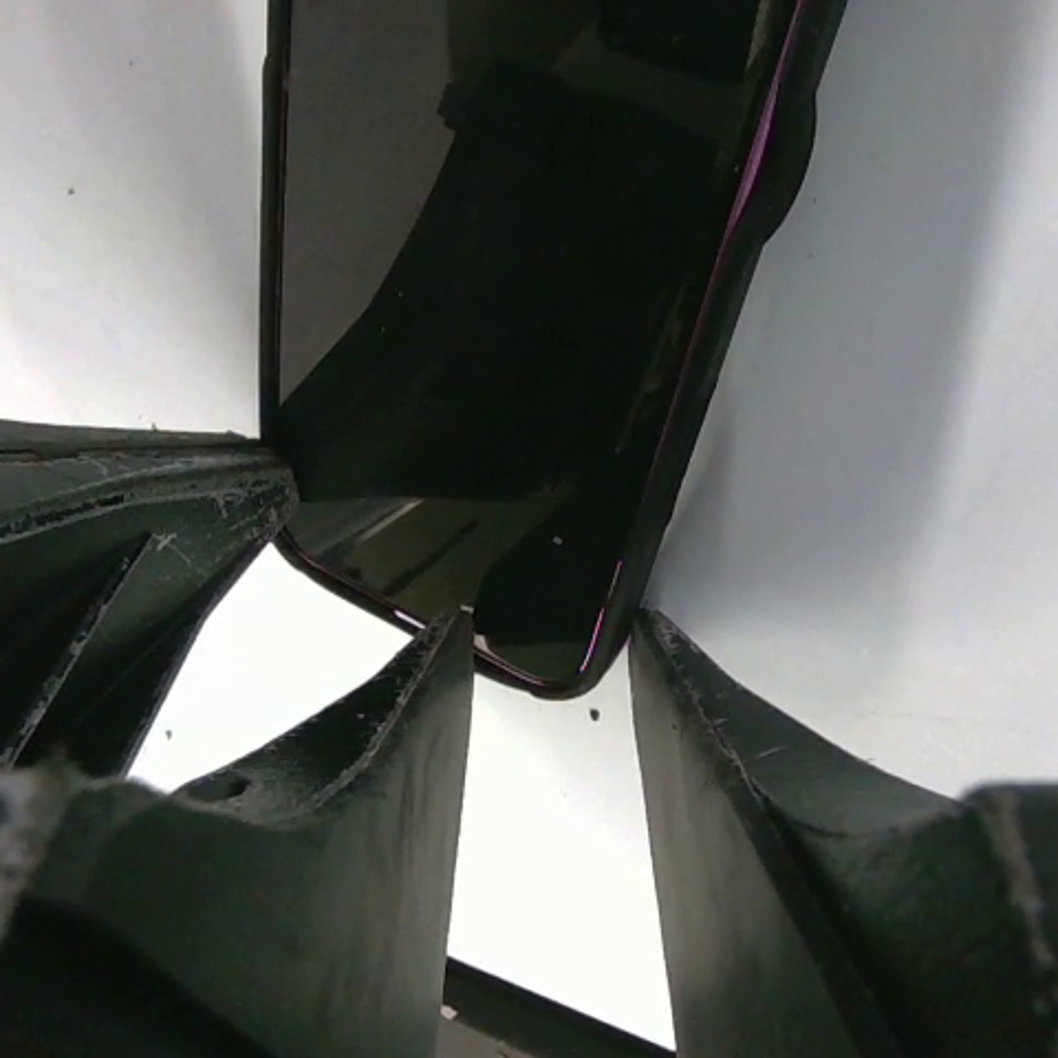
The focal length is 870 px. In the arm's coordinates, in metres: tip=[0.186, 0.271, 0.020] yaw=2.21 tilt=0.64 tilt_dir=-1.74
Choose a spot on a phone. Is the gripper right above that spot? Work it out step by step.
Phone: pixel (527, 199)
Where the gripper would land: (552, 631)
Offset right in the picture ≈ -0.003 m
Offset up in the picture ≈ 0.070 m
Picture right, in the arm's axes = (cos(yaw), sin(yaw)) = (cos(2.21), sin(2.21)) = (-0.597, 0.803)
Picture up, in the arm's axes = (-sin(yaw), cos(yaw)) = (-0.803, -0.597)
Move = offset right × picture right + offset up × picture up = -0.003 × (-0.597, 0.803) + 0.070 × (-0.803, -0.597) = (-0.054, -0.044) m
New position = tip + move = (0.186, 0.271) + (-0.054, -0.044) = (0.132, 0.227) m
Length of the move = √((-0.054)² + (-0.044)²) = 0.070 m
Lined up (within 0.02 m)? 0.070 ≥ 0.02, so no
